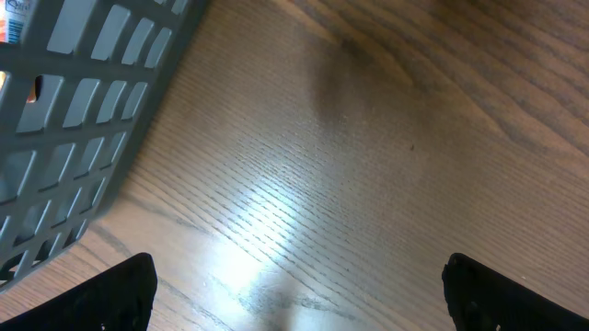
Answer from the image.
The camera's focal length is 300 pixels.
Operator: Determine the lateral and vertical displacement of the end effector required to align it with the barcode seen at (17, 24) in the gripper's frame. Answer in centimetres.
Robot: Left: 9.2 cm, up: 7.1 cm
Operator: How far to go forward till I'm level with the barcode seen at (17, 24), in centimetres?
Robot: 3.9 cm
